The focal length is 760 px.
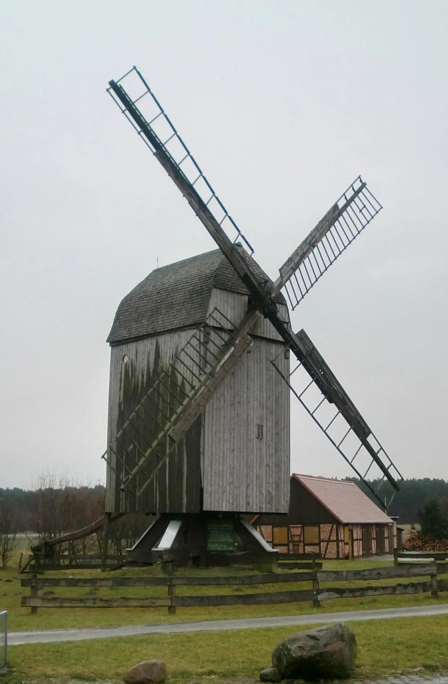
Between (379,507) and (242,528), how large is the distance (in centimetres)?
2348

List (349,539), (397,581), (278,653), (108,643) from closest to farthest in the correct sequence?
(278,653), (108,643), (397,581), (349,539)

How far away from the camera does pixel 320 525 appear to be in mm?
37094

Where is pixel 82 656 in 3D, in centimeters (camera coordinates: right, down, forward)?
(-182, 405, 985)

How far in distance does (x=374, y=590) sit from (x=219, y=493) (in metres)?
6.02

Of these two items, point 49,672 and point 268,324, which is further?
point 268,324

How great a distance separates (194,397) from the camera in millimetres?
18891

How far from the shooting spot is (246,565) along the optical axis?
21.2 metres

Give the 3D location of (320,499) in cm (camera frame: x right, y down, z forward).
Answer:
(469, 768, 3728)

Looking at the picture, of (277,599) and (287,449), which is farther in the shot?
(287,449)

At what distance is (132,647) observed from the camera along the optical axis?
10.5 metres

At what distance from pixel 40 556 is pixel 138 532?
13981 mm

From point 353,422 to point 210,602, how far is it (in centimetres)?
902

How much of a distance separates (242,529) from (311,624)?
9669 mm

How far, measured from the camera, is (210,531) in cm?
2130

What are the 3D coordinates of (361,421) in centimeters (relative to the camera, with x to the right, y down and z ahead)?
(395, 229, 2202)

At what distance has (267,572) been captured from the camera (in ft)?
69.1

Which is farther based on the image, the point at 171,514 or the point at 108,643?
the point at 171,514

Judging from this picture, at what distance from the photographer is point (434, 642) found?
1059cm

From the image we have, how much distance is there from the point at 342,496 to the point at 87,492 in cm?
1592

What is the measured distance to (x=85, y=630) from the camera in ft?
42.2

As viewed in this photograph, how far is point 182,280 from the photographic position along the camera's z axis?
74.0 feet

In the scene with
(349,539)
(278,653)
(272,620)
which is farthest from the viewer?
(349,539)
